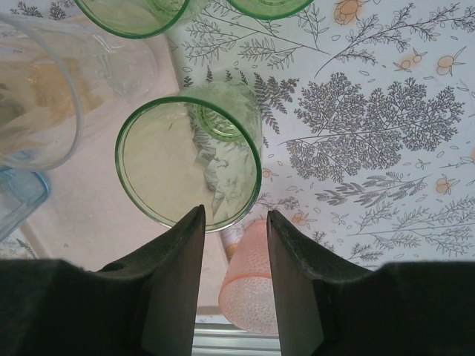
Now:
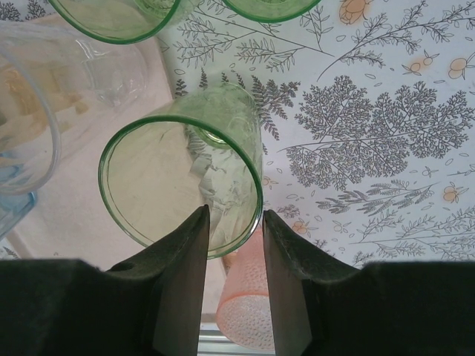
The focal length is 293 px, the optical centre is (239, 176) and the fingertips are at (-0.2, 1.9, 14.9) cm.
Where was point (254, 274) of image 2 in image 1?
[255, 259]
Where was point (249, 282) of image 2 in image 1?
[250, 266]
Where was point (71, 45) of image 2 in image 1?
[92, 39]
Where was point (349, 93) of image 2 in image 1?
[345, 89]
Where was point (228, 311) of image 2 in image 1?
[229, 295]
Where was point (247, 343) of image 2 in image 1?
[248, 327]
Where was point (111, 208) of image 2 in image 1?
[126, 184]
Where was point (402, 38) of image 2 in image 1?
[393, 37]
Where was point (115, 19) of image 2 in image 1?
[130, 19]
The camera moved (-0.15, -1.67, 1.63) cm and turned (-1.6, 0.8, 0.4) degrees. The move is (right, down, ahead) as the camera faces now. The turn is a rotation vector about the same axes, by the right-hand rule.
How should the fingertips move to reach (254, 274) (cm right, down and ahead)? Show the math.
Same point in image 1: (255, 259)
Lens distortion: small
Without the rotation = (255, 259) rotated by (1.6, -0.8, -0.4) degrees = (251, 250)
Disparity in y = 250 − 274 = -24 px
Pixels from centre = 250 − 176 = 74 px
Depth = (focal length × move down − pixels from centre × move ahead) / disparity = (293 × (-1.67) − 74 × 1.63) / (-24) = (-489.31 − 120.62) / (-24) = -609.93 / (-24) = 25.4 cm
Right of the camera = (x − centre x) × depth / focal length = (254 − 239) × 25.4 / 293 = 1.3 cm
Down from the camera = (y − centre y) × depth / focal length = (274 − 176) × 25.4 / 293 = 8.5 cm
Offset = (right, down, depth) − fingertips = (1.3, 8.5, 25.4) − (-0.2, 1.9, 14.9) = (1.5, 6.6, 10.5) cm
Would the fingertips close on that exact spot? no
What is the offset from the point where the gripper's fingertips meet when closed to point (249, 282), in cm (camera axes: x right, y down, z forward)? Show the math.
Same point in image 1: (250, 266)
Lens distortion: small
Without the rotation = (250, 266) rotated by (1.6, -0.8, -0.4) degrees = (246, 257)
Disparity in y = 257 − 282 = -25 px
Pixels from centre = 257 − 176 = 81 px
Depth = (focal length × move down − pixels from centre × move ahead) / disparity = (293 × (-1.67) − 81 × 1.63) / (-25) = (-489.31 − 132.03) / (-25) = -621.34 / (-25) = 24.9 cm
Right of the camera = (x − centre x) × depth / focal length = (249 − 239) × 24.9 / 293 = 0.8 cm
Down from the camera = (y − centre y) × depth / focal length = (282 − 176) × 24.9 / 293 = 9.0 cm
Offset = (right, down, depth) − fingertips = (0.8, 9.0, 24.9) − (-0.2, 1.9, 14.9) = (1.0, 7.1, 10.0) cm
Would the fingertips close on that exact spot? no
